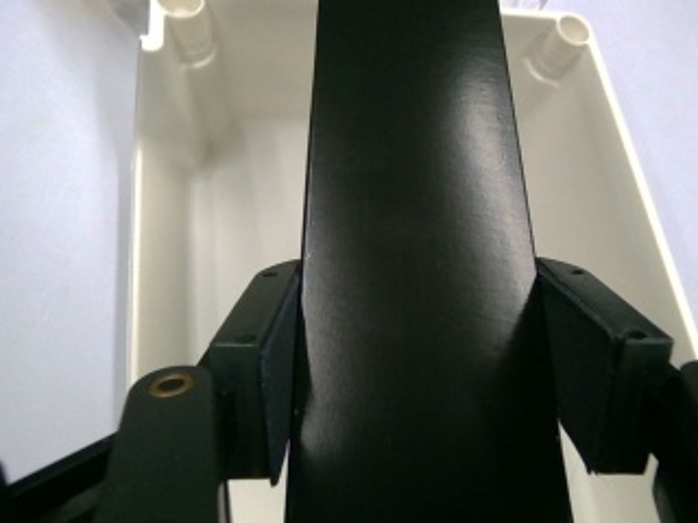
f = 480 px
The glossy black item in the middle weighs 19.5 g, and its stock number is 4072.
What's the depth to the surface at x=422, y=249? [cm] Roughly is fine. Use a full sentence.
Answer: Along the camera's viewing axis, the surface at x=422, y=249 is 9 cm out.
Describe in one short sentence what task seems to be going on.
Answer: A black, box-like object is being picked up from or placed into a cream-coloured bin.
Checking: how far is the box located at x=413, y=219 from my camera right now? [cm] Roughly is fine. Use a full sentence.
Answer: Seen from the camera, the box located at x=413, y=219 lies at a depth of 9 cm.
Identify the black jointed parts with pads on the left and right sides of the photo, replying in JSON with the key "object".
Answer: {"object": "gripper fingers"}
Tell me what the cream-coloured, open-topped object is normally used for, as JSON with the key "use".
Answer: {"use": "holding or storing items"}
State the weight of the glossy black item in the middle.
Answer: 19.5 g
distance camera the surface at x=487, y=266
[cm] Roughly is fine. Use a full sentence.
Answer: Along the camera's viewing axis, the surface at x=487, y=266 is 9 cm out.
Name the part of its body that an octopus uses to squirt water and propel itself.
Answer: An octopus squirts water through its siphon to propel itself.
